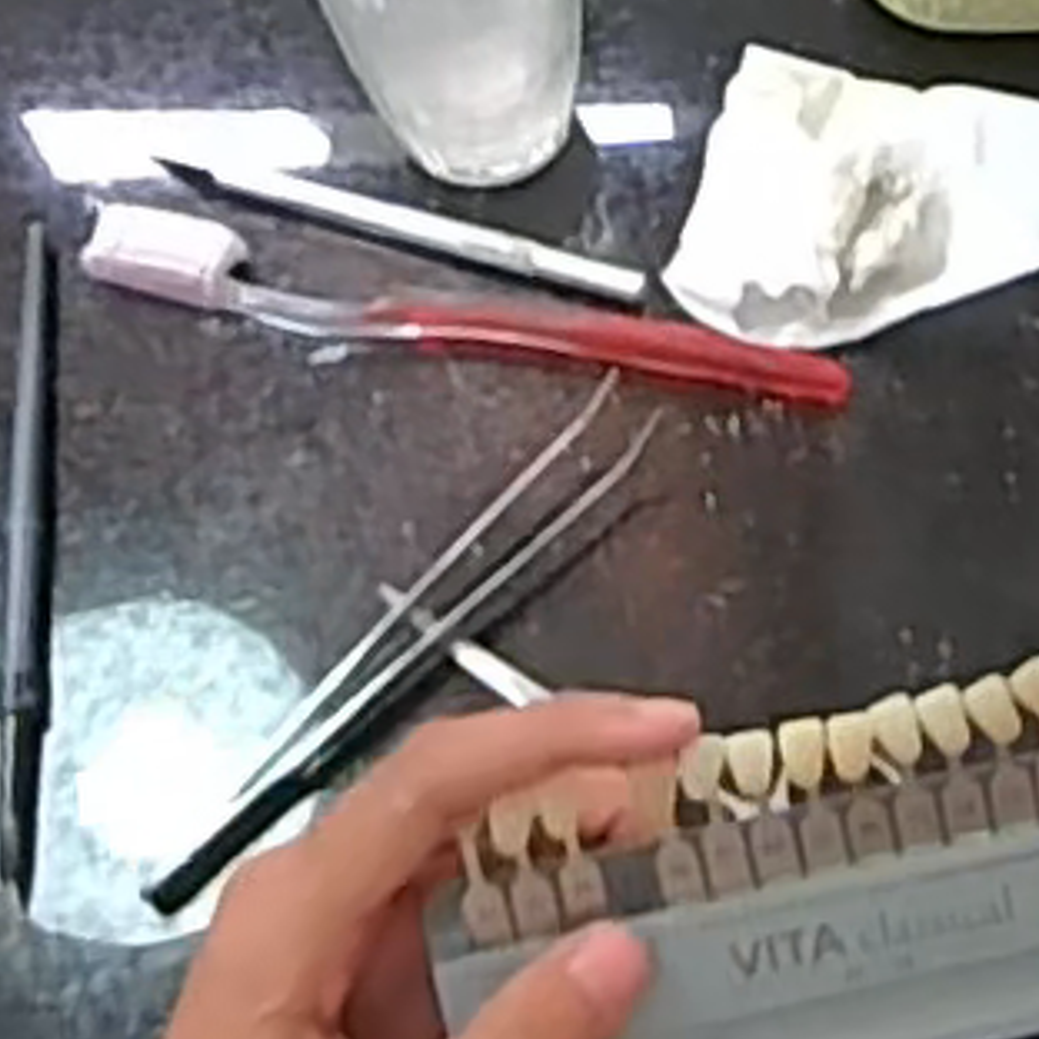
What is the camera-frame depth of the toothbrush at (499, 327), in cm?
46.2
